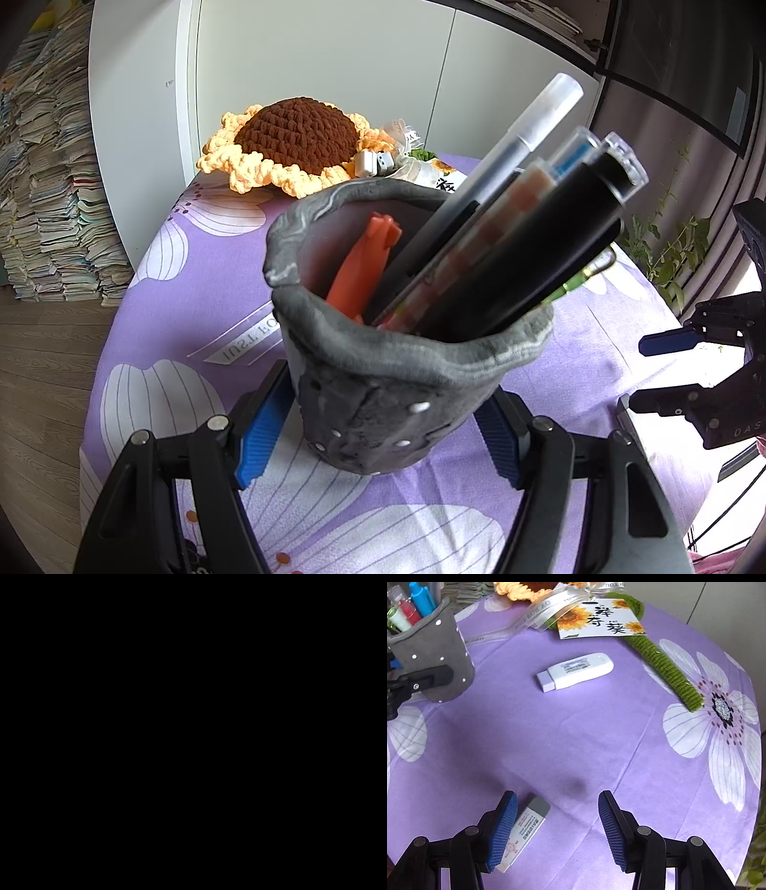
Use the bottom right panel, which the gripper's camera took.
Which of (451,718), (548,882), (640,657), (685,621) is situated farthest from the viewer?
(685,621)

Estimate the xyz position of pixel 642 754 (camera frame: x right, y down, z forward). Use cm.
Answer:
(5.9, 1.6, 16.2)

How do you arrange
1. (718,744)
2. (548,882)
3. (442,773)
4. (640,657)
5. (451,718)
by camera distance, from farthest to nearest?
(640,657) → (718,744) → (451,718) → (442,773) → (548,882)

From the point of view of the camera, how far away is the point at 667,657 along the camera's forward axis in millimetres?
195

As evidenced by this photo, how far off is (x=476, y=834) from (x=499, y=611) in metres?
0.331

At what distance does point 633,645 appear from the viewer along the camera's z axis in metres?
0.212

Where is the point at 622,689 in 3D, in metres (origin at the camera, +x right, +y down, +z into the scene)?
(0.050, -0.049, 0.192)

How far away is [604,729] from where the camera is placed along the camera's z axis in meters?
0.169

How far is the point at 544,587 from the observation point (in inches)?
9.09

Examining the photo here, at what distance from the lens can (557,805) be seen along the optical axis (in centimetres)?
13.5

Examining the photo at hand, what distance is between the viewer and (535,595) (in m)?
0.231

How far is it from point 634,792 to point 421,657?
212mm

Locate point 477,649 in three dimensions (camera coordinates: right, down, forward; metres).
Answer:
(-0.126, -0.117, 0.203)

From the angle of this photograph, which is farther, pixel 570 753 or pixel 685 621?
pixel 685 621

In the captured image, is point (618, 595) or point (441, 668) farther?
point (618, 595)

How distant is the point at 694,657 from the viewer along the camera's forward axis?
247mm

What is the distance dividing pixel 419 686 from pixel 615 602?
26.7 cm

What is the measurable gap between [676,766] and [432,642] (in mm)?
244

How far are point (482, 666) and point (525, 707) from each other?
3.35 inches

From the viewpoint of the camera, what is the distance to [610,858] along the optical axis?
0.120 meters

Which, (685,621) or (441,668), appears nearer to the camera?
(441,668)

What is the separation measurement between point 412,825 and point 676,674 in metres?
0.316

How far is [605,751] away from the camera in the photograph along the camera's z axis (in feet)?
0.521
